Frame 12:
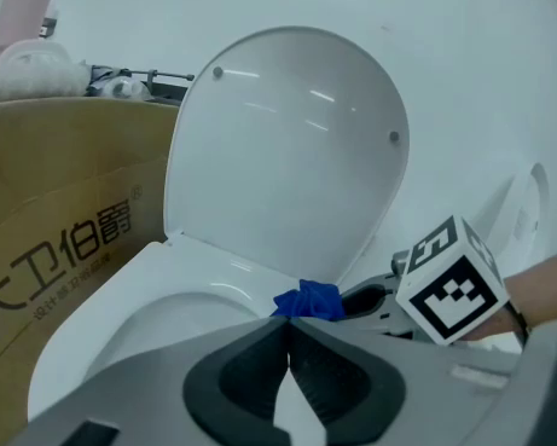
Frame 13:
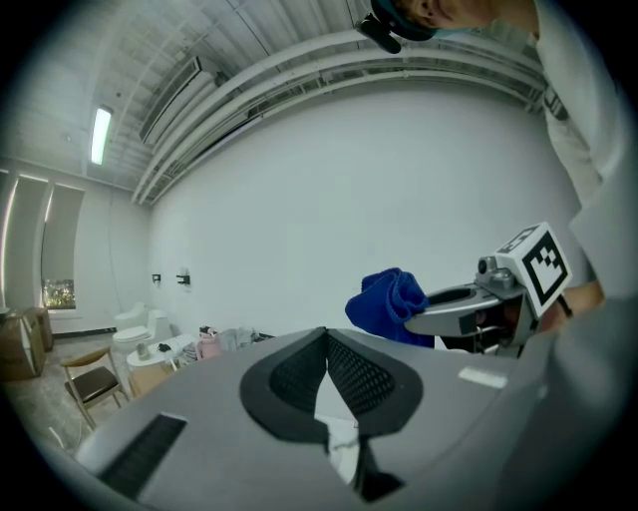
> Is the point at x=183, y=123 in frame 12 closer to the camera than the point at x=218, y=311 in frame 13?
Yes
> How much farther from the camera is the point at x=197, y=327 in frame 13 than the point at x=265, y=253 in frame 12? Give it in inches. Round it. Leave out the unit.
38
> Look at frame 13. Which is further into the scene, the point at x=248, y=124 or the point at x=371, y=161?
point at x=248, y=124
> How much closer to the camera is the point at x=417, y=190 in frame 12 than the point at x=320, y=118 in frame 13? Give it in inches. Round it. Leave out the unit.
19
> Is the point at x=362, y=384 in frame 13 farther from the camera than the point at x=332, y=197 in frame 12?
No
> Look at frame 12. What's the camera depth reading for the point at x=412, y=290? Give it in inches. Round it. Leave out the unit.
4
